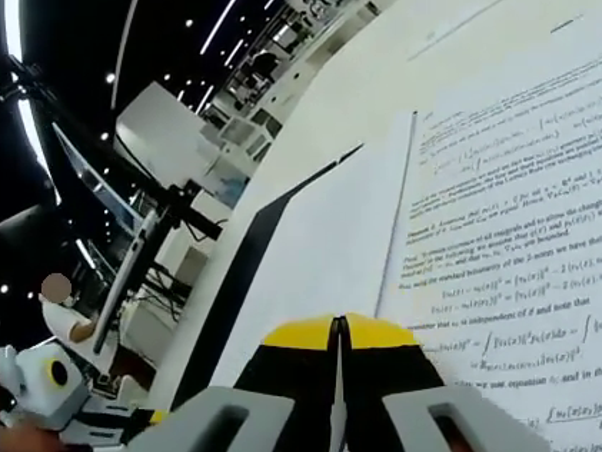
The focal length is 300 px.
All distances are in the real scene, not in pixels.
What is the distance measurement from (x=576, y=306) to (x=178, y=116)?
5.073 m

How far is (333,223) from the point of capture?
0.238 metres

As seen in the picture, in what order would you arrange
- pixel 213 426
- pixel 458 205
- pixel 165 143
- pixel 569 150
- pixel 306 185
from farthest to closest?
pixel 165 143, pixel 306 185, pixel 458 205, pixel 569 150, pixel 213 426

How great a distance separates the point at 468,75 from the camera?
0.194m

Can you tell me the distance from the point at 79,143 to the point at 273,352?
1.640ft

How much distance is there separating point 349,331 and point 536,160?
106 mm

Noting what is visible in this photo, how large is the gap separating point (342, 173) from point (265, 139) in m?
3.004

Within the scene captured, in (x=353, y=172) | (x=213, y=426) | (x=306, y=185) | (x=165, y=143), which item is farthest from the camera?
(x=165, y=143)

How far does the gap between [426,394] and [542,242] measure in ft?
0.224

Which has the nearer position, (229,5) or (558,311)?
(558,311)

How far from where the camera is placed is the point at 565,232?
76 millimetres

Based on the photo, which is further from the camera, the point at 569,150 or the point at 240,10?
the point at 240,10

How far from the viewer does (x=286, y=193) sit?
396 mm

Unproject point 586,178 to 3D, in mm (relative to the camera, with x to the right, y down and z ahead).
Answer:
(106, -14, 74)

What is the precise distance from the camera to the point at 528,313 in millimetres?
76

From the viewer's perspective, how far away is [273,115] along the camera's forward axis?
2.823 metres

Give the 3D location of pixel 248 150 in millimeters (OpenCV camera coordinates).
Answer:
(-614, -843, 3349)

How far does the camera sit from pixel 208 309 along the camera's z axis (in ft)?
1.308

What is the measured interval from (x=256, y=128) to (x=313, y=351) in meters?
3.210

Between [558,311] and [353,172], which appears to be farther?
[353,172]

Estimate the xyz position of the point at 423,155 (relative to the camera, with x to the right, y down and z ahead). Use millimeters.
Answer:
(78, -44, 178)

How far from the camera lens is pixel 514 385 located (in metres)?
0.066

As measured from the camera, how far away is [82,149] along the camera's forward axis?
393 mm
